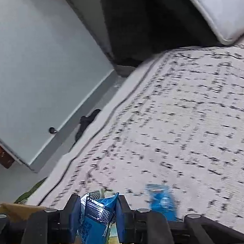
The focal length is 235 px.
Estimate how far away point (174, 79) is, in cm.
47.3
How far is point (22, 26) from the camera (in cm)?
123.8
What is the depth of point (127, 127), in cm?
46.1
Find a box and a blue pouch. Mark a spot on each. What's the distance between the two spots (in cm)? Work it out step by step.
Box: pixel (16, 208), depth: about 37.1 cm
Blue pouch: pixel (162, 202), depth: about 28.2 cm
Offset across the image: about 22.2 cm
Depth offset = 37.1 - 28.2 = 8.9 cm
Total distance = sqrt(offset across the image^2 + depth offset^2) = sqrt(22.2^2 + 8.9^2) = 23.9 cm
